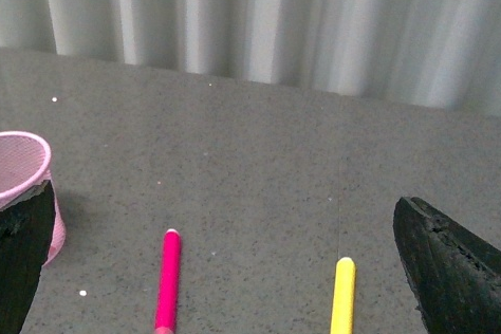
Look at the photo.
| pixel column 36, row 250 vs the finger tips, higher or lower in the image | lower |
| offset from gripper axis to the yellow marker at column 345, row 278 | 120 mm to the right, then 228 mm down |
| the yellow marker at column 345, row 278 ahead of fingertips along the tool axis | 158 mm |
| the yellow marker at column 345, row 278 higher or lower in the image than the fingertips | lower |
